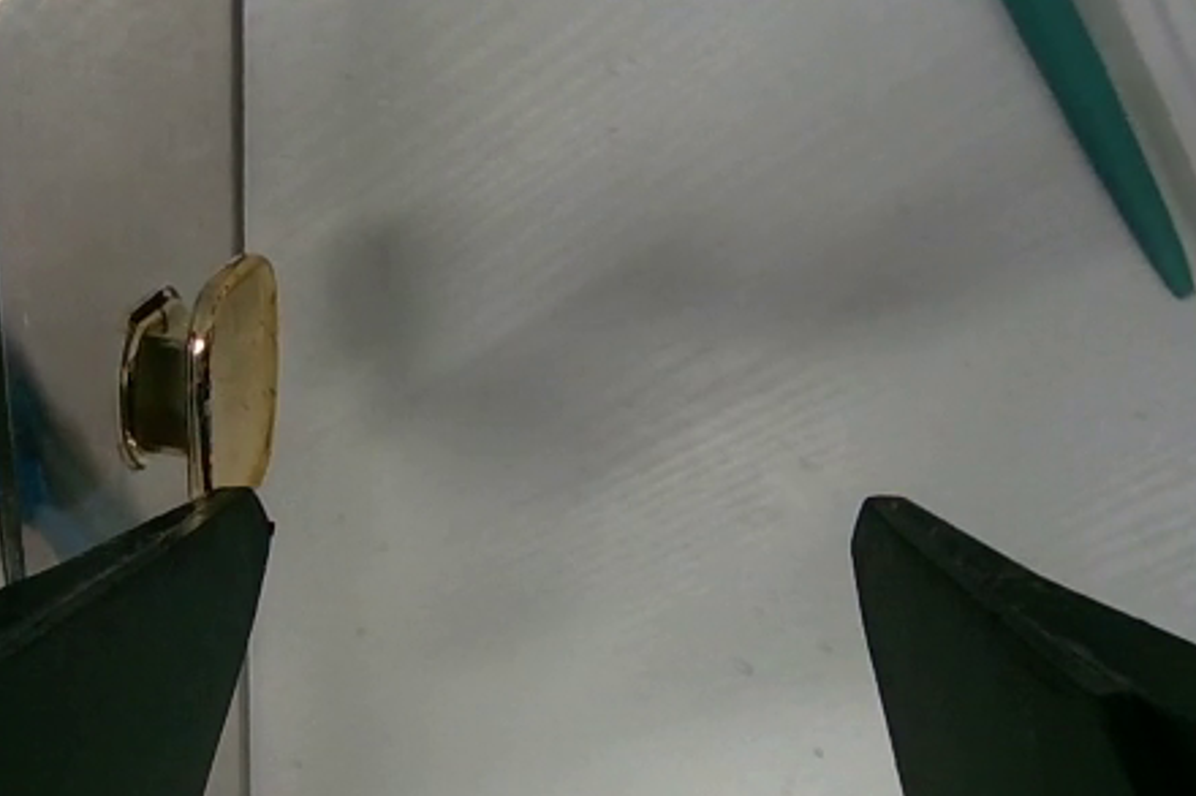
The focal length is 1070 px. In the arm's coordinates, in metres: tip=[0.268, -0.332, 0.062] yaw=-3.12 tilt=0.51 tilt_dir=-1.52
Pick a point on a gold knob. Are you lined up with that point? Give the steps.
Gold knob: pixel (199, 389)
Going straight down, the gripper lands at: (570, 407)
Error right in the image ≈ -0.050 m
Error up in the image ≈ 0.017 m
Image right, in the arm's axes = (cos(yaw), sin(yaw)) = (cos(-3.12), sin(-3.12)) = (-1.000, -0.022)
Image up, in the arm's axes = (-sin(yaw), cos(yaw)) = (0.022, -1.000)
Move = error right × image right + error up × image up = -0.050 × (-1.000, -0.022) + 0.017 × (0.022, -1.000) = (0.050, -0.016) m
Target = tip + move = (0.268, -0.332) + (0.050, -0.016) = (0.318, -0.348) m
Length of the move = √(0.050² + (-0.016)²) = 0.052 m
Lined up (within 0.02 m)? 0.052 ≥ 0.02, so no
